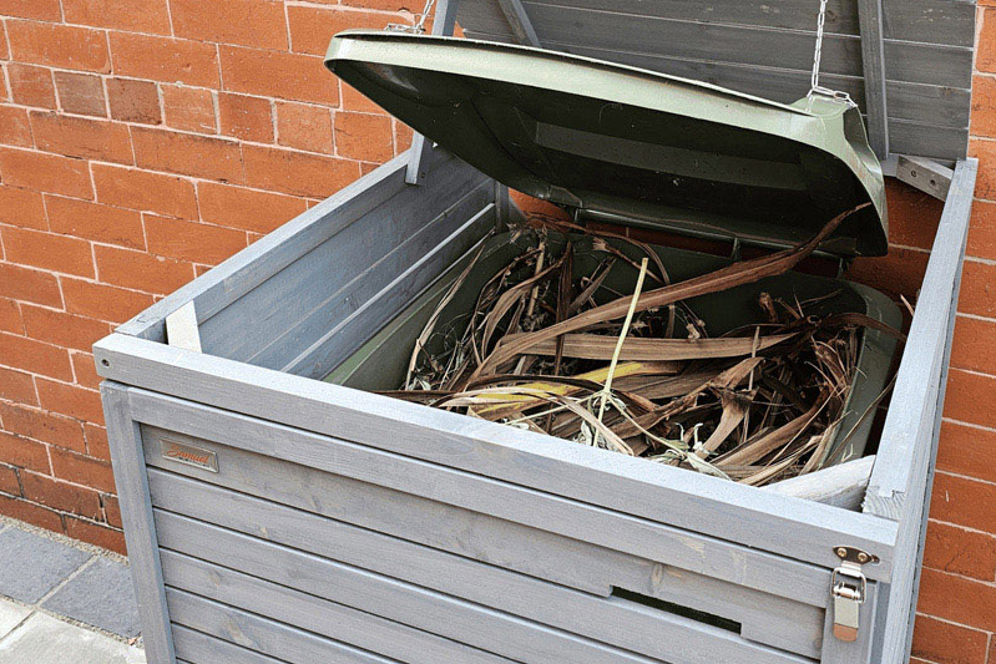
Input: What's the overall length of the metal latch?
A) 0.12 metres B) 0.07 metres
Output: B) 0.07 metres
